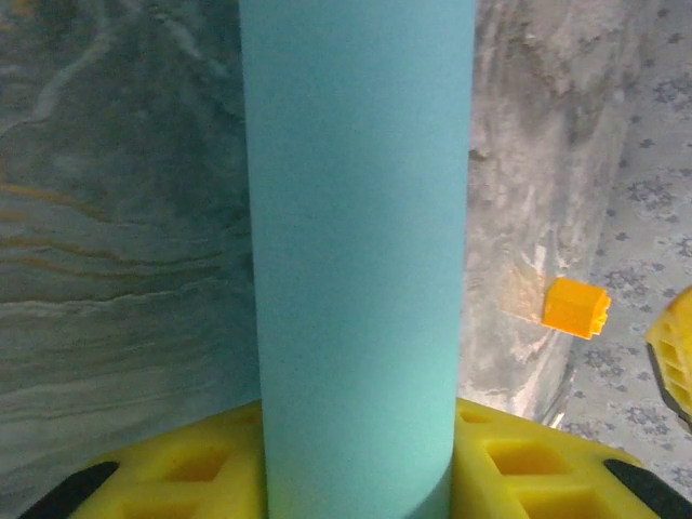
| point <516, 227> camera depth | 25 cm |
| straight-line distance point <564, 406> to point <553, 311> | 33 cm |
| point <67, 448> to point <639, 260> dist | 60 cm |
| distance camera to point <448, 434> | 6 cm |
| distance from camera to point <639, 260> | 52 cm |
